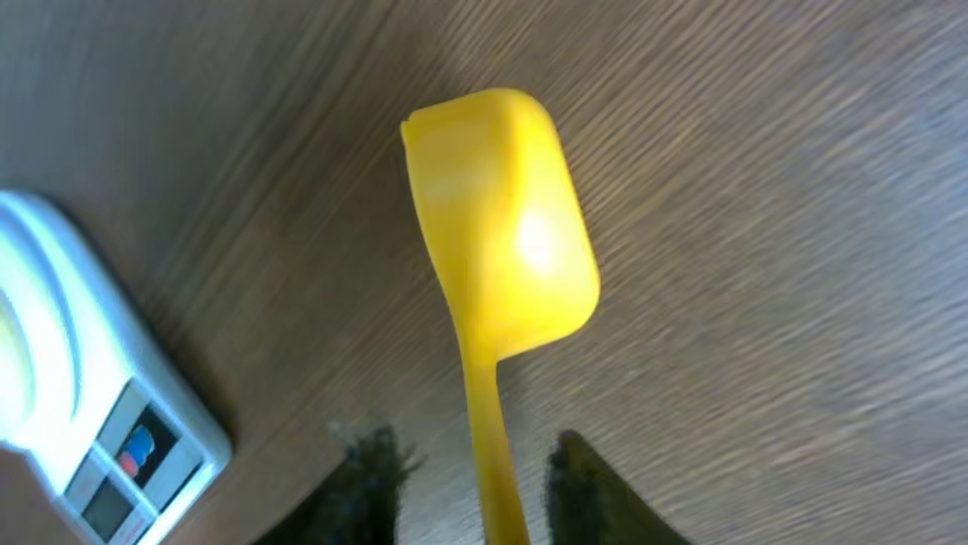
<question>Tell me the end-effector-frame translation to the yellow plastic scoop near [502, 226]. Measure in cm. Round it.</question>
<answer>right: 1 cm, up: 3 cm, forward: 4 cm</answer>
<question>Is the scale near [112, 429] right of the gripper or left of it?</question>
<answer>left</answer>
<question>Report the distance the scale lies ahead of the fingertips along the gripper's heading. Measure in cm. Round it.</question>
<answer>13 cm</answer>
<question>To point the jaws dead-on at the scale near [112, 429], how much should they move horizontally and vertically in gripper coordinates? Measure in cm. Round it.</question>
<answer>left: 20 cm, down: 11 cm</answer>
